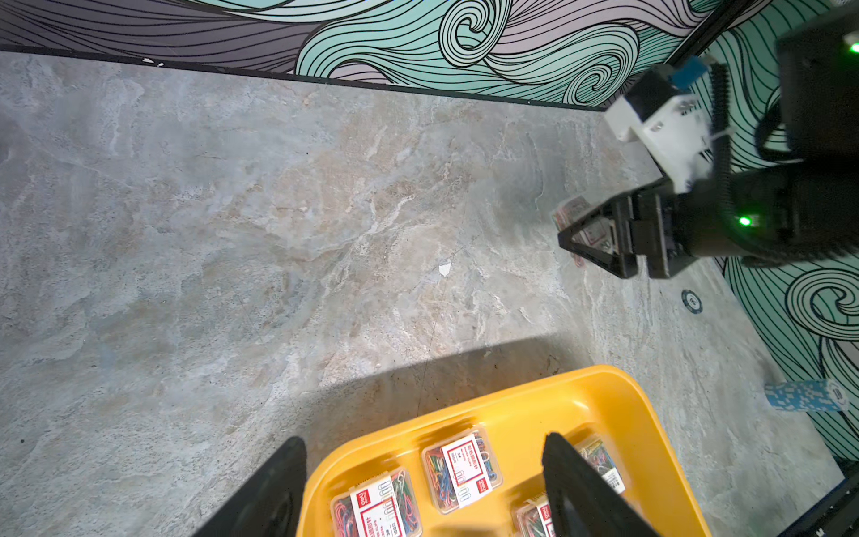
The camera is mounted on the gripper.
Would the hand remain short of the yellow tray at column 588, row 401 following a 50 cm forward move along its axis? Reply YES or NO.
NO

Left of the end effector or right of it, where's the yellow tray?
right

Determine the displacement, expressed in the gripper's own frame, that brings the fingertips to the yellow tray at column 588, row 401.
19.8 cm to the right, 20.2 cm down, 19.4 cm forward

